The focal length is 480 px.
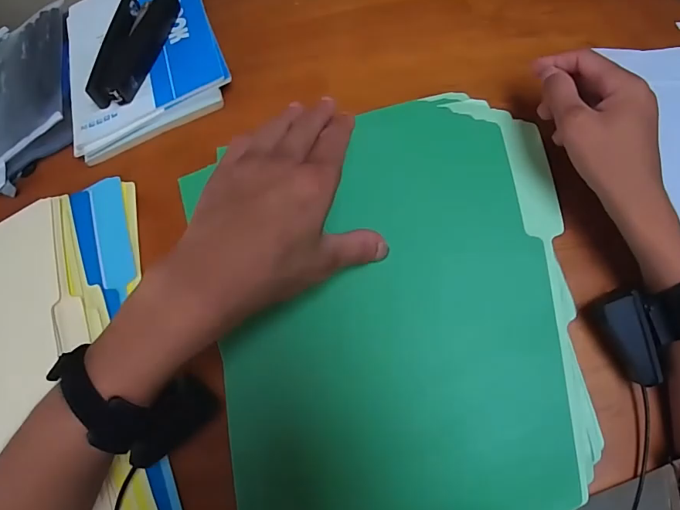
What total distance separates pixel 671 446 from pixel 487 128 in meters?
0.285

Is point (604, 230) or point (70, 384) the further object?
point (604, 230)

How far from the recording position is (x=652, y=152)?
261mm

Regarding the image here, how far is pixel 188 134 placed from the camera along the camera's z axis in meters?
0.374

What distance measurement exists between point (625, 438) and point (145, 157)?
0.440 m

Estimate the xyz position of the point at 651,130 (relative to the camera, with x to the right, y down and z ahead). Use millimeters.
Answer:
(204, -92, 260)

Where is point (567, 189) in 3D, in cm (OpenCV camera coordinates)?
(17.1, -5.5, 33.1)

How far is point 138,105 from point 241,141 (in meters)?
0.133

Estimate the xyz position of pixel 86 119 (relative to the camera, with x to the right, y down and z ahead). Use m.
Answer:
(-0.220, -0.128, 0.365)

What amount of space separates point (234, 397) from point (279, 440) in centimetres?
4.4

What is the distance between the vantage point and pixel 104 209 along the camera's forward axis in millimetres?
362

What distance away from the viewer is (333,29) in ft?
1.259

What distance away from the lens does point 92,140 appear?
36.3cm

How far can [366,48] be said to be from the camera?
0.378 metres

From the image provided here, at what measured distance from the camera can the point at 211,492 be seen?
0.294 meters

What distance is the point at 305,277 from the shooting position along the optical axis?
271mm

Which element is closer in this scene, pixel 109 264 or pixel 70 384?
pixel 70 384

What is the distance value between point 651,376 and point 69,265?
0.454 m

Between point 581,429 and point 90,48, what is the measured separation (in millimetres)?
531

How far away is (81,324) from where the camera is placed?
0.337m
